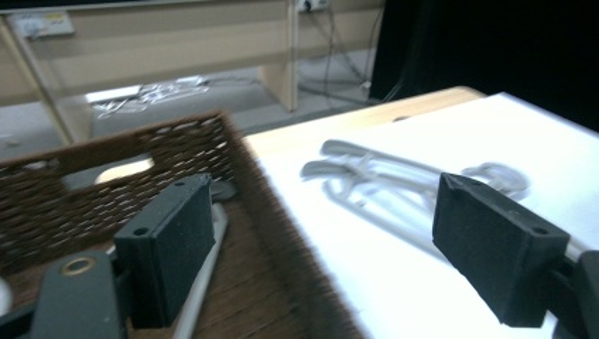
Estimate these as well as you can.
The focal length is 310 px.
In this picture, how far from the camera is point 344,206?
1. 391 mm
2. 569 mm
1.
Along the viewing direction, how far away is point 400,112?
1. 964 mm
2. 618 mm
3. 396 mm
2.
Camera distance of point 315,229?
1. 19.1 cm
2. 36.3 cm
2.
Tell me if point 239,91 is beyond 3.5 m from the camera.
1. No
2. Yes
1.
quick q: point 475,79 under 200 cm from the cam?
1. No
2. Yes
2.
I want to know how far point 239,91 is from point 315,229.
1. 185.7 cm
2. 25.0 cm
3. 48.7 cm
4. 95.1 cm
1.
